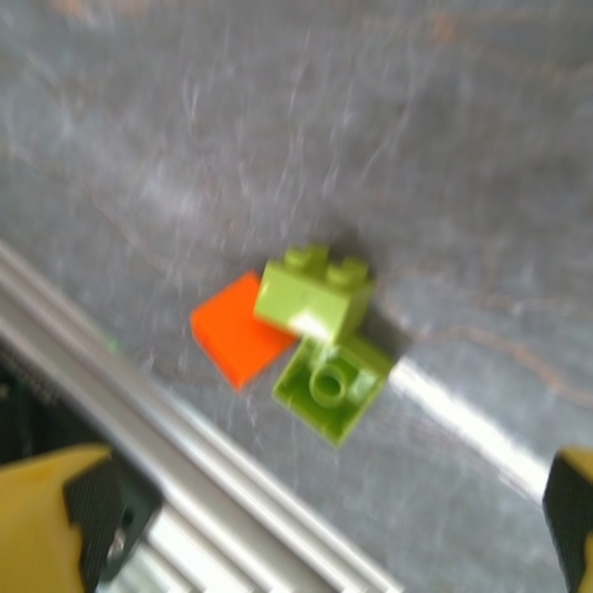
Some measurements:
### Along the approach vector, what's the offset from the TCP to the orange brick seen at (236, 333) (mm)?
86 mm

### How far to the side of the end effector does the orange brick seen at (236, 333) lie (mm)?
34 mm left

